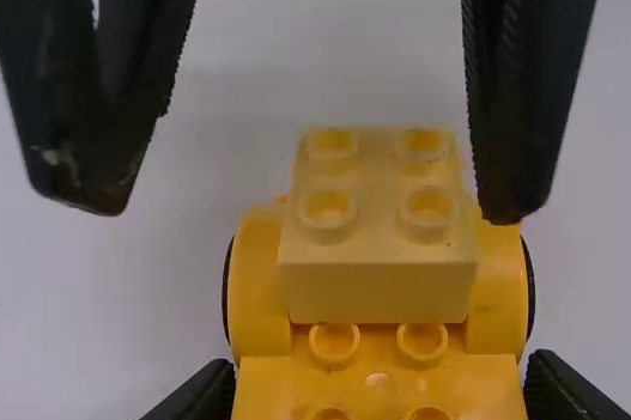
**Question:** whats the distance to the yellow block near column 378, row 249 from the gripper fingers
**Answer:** The yellow block near column 378, row 249 sits 3.3 cm from the gripper's fingertips.

